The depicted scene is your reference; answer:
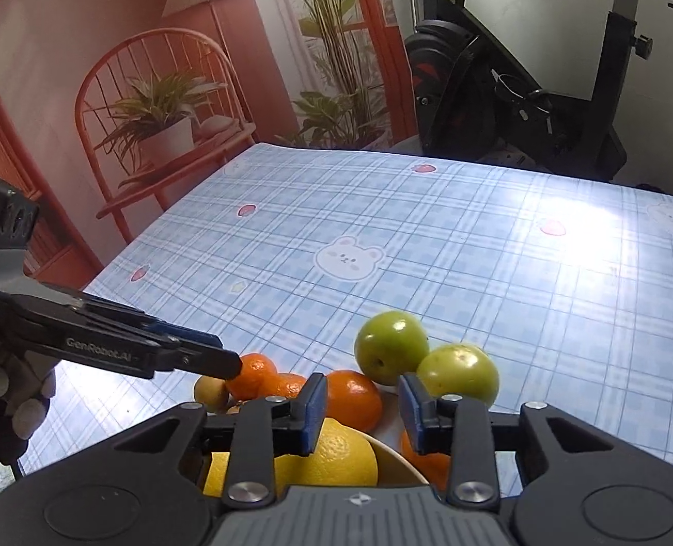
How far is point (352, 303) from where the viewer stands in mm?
296

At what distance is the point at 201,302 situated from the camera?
353mm

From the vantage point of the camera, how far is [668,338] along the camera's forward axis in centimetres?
18.4

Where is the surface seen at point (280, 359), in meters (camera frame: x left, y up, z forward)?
(0.041, -0.062, 0.274)

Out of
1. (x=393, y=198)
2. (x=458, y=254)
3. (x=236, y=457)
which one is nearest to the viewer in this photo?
(x=236, y=457)

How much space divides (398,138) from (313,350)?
986 millimetres

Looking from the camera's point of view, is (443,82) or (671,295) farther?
(443,82)

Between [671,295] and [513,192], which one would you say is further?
[513,192]

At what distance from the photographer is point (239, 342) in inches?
11.81

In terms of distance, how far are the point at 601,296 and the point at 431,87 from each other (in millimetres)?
1035

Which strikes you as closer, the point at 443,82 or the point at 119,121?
the point at 119,121

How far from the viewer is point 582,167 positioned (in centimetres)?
78.3

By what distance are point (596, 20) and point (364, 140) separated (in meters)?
0.796

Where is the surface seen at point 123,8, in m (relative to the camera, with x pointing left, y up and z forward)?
(0.470, 0.576, 0.601)

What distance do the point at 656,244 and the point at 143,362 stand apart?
371 mm

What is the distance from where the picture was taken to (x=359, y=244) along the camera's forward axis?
346 mm

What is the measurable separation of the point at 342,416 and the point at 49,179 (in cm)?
87.6

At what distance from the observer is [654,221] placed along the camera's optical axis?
26.1 centimetres

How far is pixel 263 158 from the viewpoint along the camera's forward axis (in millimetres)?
582

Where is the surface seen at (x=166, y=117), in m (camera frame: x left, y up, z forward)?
(0.395, 0.360, 0.786)

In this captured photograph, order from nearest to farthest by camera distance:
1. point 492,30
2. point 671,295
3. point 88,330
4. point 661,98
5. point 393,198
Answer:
point 88,330 < point 671,295 < point 393,198 < point 661,98 < point 492,30

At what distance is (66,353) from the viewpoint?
14.3cm

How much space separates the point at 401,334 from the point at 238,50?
847mm
